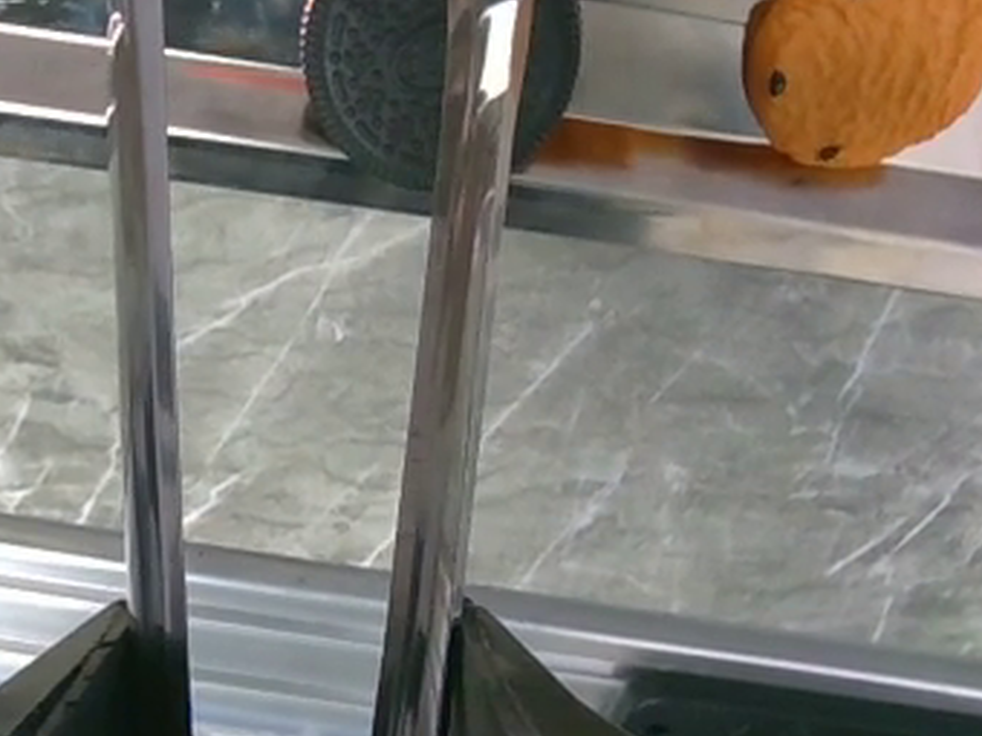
Looking at a transparency of this image from its reverse side, is the round orange cookie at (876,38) to the right or left?
left
Seen from the camera, to align the gripper with the round orange cookie, should I move the gripper left or right?
right
